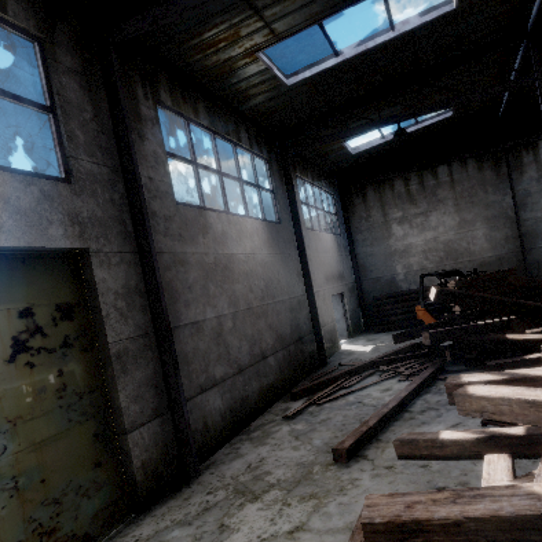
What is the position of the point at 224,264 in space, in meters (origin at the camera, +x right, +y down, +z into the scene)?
(-0.99, -0.12, 10.12)

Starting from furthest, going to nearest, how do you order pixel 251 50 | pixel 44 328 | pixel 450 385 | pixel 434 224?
pixel 434 224 → pixel 251 50 → pixel 44 328 → pixel 450 385

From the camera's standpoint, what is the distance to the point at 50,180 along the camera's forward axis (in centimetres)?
628

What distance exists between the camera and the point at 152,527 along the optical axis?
5.95 m

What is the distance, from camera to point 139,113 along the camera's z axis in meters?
8.40

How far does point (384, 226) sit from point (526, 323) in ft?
48.5

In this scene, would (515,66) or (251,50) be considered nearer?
(251,50)

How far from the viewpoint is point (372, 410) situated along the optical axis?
8.77 meters

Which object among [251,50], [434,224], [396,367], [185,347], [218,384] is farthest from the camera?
[434,224]

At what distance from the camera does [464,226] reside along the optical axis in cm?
2023

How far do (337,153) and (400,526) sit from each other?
58.8 feet

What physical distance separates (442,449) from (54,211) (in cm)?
563

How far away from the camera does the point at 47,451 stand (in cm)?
560

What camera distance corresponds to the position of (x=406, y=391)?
8825mm

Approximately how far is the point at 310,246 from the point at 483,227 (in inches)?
369

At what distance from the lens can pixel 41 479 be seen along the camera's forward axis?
546 cm

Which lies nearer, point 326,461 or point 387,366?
point 326,461

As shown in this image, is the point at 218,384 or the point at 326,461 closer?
the point at 326,461

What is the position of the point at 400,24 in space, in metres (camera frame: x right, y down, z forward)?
(3.18, -5.94, 10.67)

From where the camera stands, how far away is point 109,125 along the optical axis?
299 inches

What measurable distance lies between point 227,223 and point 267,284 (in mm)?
2246

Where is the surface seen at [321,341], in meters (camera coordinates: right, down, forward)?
(1.75, 2.42, 14.71)

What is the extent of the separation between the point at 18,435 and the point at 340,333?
621 inches
